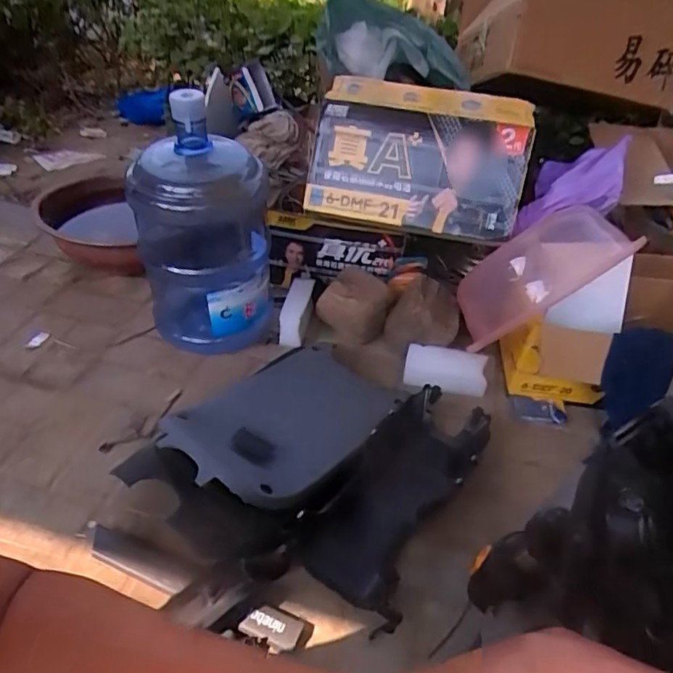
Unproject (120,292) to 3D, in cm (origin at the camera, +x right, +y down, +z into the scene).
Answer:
(-47.8, -9.7, 126.1)

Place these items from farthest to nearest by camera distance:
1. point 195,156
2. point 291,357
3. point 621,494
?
point 291,357 > point 195,156 > point 621,494

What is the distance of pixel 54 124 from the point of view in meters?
1.987

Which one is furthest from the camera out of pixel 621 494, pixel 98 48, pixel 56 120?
pixel 98 48

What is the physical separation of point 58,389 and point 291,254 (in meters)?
0.560

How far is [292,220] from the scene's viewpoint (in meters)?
1.249

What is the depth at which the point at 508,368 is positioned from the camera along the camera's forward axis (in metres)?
1.086

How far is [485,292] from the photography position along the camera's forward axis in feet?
3.651

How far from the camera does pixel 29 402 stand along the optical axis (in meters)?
1.010

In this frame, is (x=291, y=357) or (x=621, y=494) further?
(x=291, y=357)

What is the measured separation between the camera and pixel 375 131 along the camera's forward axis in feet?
3.463

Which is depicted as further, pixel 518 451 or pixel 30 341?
pixel 30 341

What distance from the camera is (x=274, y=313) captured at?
1.254 meters

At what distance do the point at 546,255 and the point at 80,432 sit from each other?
2.824ft

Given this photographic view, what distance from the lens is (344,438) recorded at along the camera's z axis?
91.6 cm

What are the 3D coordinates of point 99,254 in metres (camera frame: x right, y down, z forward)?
(-0.501, -0.174, 1.202)

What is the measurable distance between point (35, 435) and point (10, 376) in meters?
0.152

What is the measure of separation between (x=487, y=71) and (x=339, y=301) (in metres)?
0.645

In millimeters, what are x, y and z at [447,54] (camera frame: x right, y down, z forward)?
(238, -601, 1214)

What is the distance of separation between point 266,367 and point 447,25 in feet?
3.563

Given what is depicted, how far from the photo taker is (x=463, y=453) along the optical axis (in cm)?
97.9

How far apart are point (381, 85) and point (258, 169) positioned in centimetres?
27.9

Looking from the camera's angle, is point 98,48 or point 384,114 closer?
point 384,114
